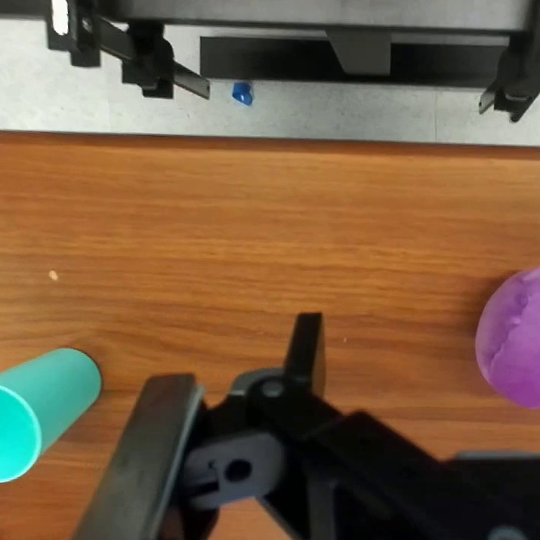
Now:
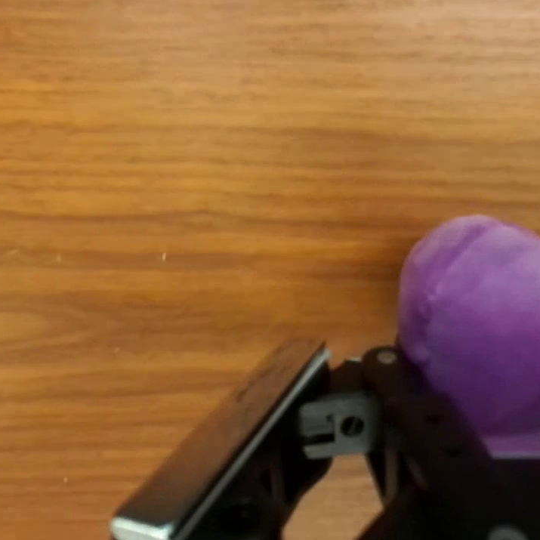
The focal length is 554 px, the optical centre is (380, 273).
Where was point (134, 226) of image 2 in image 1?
[334, 324]
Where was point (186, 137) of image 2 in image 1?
[368, 277]
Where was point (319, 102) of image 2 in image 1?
[444, 261]
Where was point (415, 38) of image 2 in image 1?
[500, 229]
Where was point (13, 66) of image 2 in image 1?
[279, 237]
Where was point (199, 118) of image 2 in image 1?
[377, 267]
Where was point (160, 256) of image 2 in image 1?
[347, 341]
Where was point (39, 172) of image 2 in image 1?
[286, 293]
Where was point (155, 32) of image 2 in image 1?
[357, 222]
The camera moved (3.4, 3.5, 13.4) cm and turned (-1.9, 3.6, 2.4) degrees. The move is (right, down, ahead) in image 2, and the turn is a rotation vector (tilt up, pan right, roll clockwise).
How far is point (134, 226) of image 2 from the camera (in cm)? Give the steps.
In image 1: (334, 324)
Lens distortion: small
With the camera's turn undone = (334, 324) rotated by (1.9, -3.6, -2.4) degrees = (301, 308)
Shift in x = 301 − 134 = 167 px
Pixels from centre = 301 − 380 = -79 px
Depth = (focal length × move right − pixels from centre × move ahead) / shift = (554 × 3.4 − (-79) × 13.4) / 167 = (1883.6 − (-1058.6)) / 167 = 2942.2 / 167 = 17.6 cm
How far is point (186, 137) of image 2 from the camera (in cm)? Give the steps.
In image 1: (368, 277)
Lens distortion: small
With the camera's turn undone = (368, 277) rotated by (1.9, -3.6, -2.4) degrees = (333, 260)
Shift in x = 333 − 186 = 147 px
Pixels from centre = 333 − 380 = -47 px
Depth = (focal length × move right − pixels from centre × move ahead) / shift = (554 × 3.4 − (-47) × 13.4) / 147 = (1883.6 − (-629.8)) / 147 = 2513.4 / 147 = 17.1 cm
